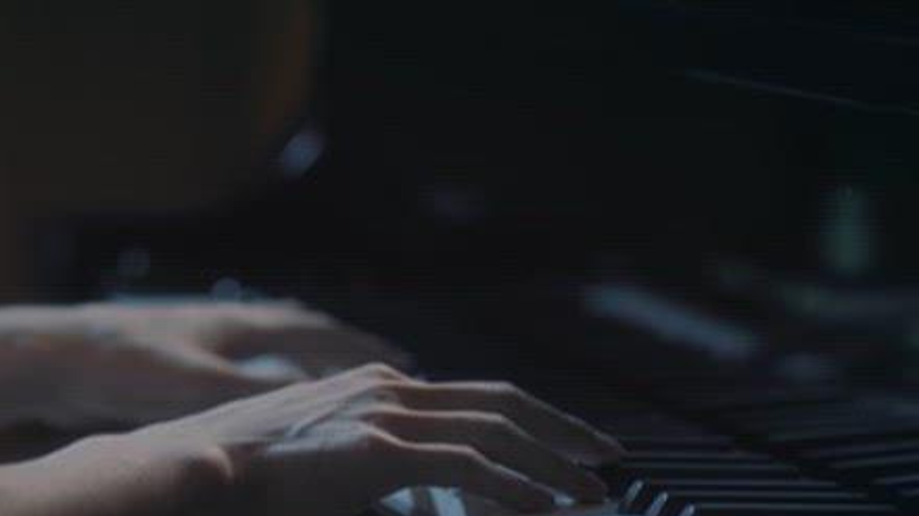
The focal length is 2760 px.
The distance between the camera and pixel [464, 3] comes out to 5.0 feet.
From the look of it, the black piano key at [769, 512] is 3.4 feet from the camera.
Comparing the piano key at [686, 498] and pixel [826, 180], the smaller distance from the camera belongs to the piano key at [686, 498].
The camera depth at pixel [569, 186] is 5.2 feet.
The actual distance between the piano key at [686, 498] and the black piano key at [769, 512] is close to 0.1 feet.
Measured from the camera, pixel [717, 320] is 4.9 feet away.
Measured in 3D, the distance from pixel [826, 180] to pixel [464, 3] is 0.8 feet.
Taking depth into account, pixel [569, 186] and pixel [717, 320] are 0.5 feet apart.
